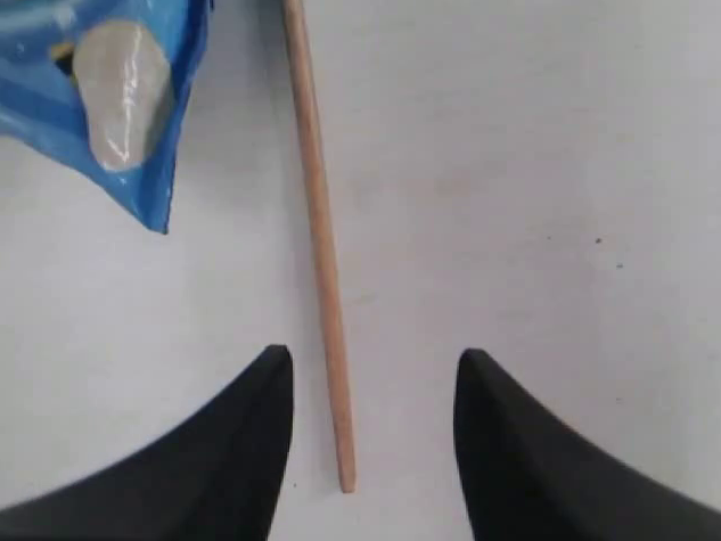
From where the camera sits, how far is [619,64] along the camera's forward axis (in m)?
0.196

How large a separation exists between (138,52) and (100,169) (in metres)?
0.029

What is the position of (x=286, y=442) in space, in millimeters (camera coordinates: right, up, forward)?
(-15, -34, 113)

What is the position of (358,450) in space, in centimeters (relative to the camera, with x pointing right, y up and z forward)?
(-0.1, -6.4, 20.3)

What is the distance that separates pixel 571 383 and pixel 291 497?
10.9 centimetres

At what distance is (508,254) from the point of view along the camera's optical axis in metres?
0.200

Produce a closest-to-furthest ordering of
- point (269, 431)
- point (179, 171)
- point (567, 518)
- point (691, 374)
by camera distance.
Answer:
point (567, 518) → point (269, 431) → point (179, 171) → point (691, 374)

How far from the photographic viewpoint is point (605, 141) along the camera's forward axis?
19.9 cm

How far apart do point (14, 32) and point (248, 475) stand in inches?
4.53

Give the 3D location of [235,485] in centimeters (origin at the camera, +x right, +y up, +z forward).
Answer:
(-1.6, -2.8, 7.5)

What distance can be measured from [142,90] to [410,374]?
12.6 centimetres

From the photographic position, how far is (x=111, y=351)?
0.608ft

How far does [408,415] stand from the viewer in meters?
0.203

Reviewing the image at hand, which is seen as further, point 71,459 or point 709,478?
point 709,478

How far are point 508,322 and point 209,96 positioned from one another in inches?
5.07

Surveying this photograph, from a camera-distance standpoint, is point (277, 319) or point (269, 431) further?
point (277, 319)

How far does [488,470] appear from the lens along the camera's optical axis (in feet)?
0.314

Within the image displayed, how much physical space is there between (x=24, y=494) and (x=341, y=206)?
140 mm

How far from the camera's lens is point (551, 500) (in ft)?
0.216

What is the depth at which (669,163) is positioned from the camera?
0.203 m

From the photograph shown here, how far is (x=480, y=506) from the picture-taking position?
0.101m

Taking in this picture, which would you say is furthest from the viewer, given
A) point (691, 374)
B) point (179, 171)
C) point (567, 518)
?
point (691, 374)

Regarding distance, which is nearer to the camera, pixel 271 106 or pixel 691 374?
pixel 271 106
